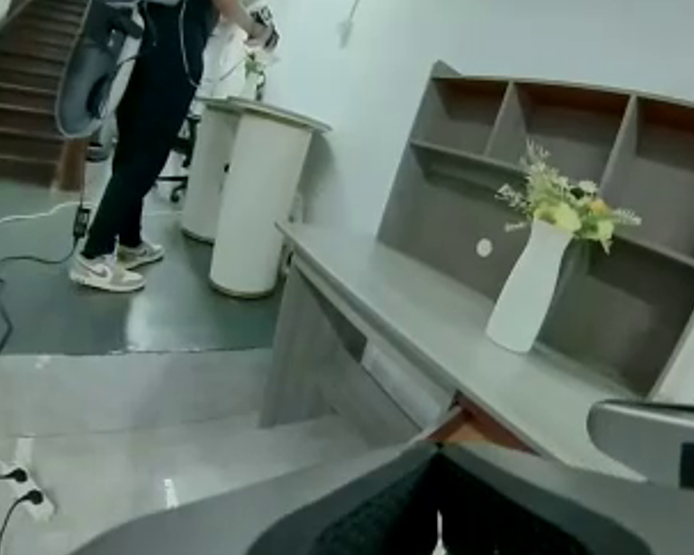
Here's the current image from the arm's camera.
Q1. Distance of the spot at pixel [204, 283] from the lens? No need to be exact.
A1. 149 centimeters.

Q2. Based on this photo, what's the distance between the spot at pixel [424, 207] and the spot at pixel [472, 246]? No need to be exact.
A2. 23 centimeters.

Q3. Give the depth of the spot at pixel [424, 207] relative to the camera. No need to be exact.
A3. 108 centimeters.

